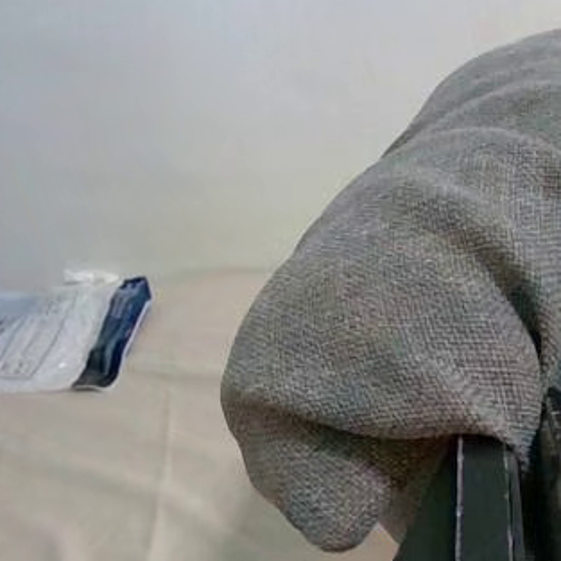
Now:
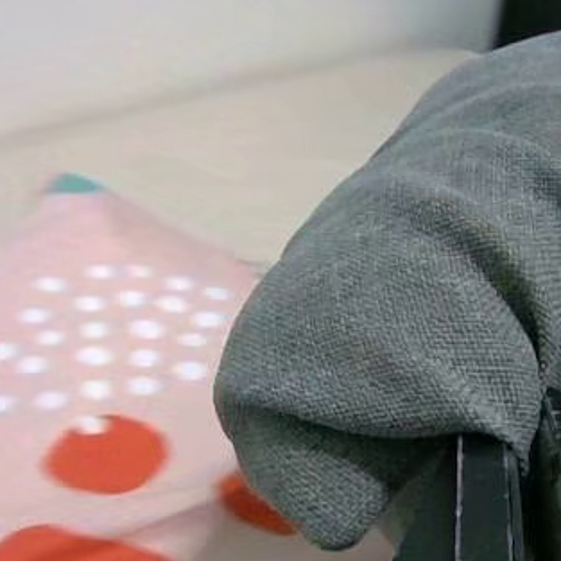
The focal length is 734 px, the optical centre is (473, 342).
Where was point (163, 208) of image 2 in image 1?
hidden
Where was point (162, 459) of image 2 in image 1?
hidden
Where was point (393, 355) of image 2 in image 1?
moved
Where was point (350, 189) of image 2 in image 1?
moved
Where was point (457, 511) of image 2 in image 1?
on the gripper
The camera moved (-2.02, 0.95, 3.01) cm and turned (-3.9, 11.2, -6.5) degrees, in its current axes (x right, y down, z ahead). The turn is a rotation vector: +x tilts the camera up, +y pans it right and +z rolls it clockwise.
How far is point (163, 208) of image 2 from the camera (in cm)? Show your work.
In image 1: hidden, so can't triangulate
Estimated depth ≈ 75.0 cm
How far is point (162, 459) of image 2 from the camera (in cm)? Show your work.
In image 1: hidden, so can't triangulate
Estimated depth ≈ 48.6 cm
